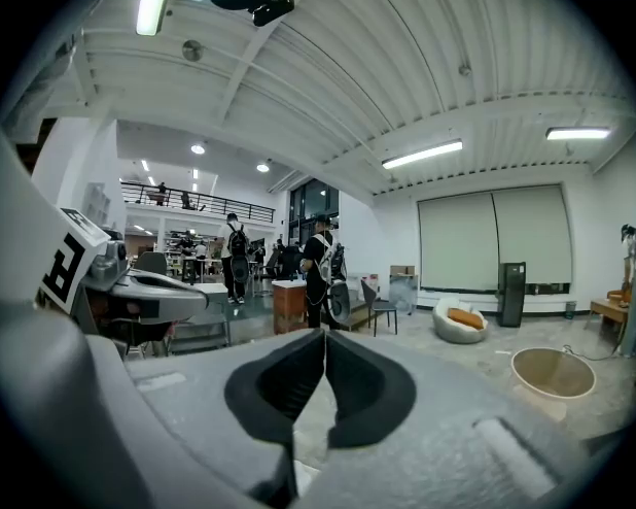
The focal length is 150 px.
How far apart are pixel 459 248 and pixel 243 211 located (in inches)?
333.75

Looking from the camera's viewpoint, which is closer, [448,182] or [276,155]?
[276,155]

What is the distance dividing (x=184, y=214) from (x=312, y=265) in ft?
23.152

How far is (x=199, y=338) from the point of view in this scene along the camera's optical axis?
55.46 inches

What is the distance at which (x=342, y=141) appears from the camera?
6.895 ft

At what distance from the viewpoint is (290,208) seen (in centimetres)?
733.6

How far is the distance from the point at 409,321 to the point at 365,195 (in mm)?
3146

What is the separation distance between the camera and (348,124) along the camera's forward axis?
173.0 cm

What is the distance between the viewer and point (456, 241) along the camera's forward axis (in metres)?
2.772

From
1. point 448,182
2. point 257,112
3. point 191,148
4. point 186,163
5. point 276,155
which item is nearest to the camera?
point 257,112

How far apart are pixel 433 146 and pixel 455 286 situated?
9.587 feet

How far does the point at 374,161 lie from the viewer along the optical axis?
248.4cm

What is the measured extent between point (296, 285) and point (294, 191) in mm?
6487

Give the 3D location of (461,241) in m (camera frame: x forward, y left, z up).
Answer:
(2.688, -3.161, 0.268)

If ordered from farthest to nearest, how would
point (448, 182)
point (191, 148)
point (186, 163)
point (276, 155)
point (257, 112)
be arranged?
1. point (186, 163)
2. point (191, 148)
3. point (448, 182)
4. point (276, 155)
5. point (257, 112)

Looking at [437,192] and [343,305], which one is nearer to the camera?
[343,305]

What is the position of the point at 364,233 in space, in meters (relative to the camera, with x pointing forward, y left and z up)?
(4.420, -1.370, 0.618)

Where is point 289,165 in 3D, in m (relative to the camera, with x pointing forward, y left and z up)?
(2.430, 0.491, 1.520)

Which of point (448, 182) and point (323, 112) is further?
point (448, 182)

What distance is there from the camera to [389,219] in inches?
152.22

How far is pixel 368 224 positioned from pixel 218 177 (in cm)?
718.0

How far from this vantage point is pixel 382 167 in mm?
2643

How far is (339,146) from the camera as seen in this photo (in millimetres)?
2239
